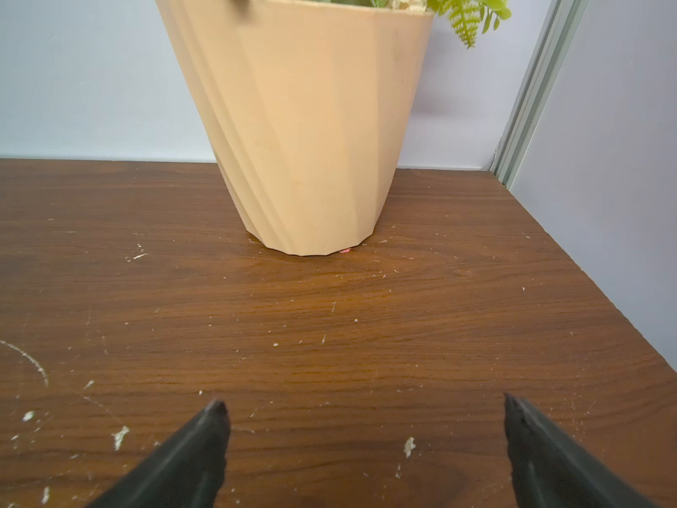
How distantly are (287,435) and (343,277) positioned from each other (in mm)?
129

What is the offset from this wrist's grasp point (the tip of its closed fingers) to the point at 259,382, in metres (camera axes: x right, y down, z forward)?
(-0.060, 0.029, 0.101)

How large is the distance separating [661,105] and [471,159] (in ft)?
0.770

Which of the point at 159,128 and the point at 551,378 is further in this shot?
the point at 159,128

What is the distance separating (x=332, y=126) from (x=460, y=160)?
0.360 m

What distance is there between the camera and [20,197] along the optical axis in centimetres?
36.6

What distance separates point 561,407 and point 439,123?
0.386 m

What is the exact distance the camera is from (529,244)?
31.3cm

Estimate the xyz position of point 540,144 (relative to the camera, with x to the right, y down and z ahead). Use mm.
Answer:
(302, -152, 406)

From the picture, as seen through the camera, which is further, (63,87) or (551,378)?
(63,87)

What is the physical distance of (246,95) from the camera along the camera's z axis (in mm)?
183

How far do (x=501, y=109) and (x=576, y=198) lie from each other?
172mm

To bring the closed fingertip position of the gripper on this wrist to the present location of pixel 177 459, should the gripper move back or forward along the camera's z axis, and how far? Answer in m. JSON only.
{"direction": "back", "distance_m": 0.022}

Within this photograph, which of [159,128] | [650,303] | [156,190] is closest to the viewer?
[650,303]

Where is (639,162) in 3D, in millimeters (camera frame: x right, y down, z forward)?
(313, -89, 274)

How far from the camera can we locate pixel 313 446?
167mm

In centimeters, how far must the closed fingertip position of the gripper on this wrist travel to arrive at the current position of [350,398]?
9.9

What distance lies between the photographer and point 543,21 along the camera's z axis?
1.201 ft

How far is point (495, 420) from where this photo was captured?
0.570 feet

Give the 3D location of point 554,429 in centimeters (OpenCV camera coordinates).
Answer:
(5.9, 4.5, 7.3)

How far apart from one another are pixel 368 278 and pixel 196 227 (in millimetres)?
197

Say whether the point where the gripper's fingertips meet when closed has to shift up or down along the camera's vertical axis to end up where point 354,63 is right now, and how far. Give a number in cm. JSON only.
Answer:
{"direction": "up", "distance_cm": 15.8}

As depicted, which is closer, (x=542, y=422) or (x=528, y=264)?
(x=542, y=422)

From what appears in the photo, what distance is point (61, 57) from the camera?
1.246 feet

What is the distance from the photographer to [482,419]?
0.175m

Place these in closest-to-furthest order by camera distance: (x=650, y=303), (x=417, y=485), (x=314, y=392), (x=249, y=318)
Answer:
(x=417, y=485)
(x=314, y=392)
(x=249, y=318)
(x=650, y=303)

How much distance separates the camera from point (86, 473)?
16.1cm
